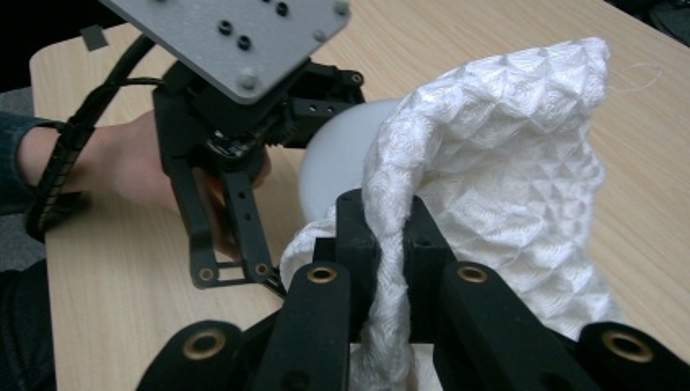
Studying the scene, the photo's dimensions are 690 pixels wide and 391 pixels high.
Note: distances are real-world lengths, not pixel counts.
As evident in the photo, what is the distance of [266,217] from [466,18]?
31.7 centimetres

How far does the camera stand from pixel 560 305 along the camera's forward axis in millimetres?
126

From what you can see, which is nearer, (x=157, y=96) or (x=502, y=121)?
(x=502, y=121)

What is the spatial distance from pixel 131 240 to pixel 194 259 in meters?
0.149

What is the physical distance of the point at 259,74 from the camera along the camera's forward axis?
109 millimetres

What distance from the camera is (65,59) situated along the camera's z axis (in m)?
0.373

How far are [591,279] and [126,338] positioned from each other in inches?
9.83

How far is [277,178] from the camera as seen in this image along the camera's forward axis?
28.2 cm

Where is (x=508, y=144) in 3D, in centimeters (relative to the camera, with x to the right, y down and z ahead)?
(5.2, -1.6, 11.1)

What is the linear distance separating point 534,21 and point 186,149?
15.91 inches

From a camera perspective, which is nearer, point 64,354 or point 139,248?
point 64,354

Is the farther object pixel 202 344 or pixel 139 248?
pixel 139 248

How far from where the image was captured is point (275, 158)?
29.2cm

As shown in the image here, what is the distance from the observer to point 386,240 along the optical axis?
8.5 centimetres

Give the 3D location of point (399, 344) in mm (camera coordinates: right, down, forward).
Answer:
(12, 32, 77)

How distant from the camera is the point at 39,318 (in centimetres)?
26.7

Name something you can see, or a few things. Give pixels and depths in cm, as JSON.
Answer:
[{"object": "cloth", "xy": [505, 155], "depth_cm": 11.6}, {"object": "cup", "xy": [342, 155], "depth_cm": 13.4}]

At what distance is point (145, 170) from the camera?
18.1 centimetres
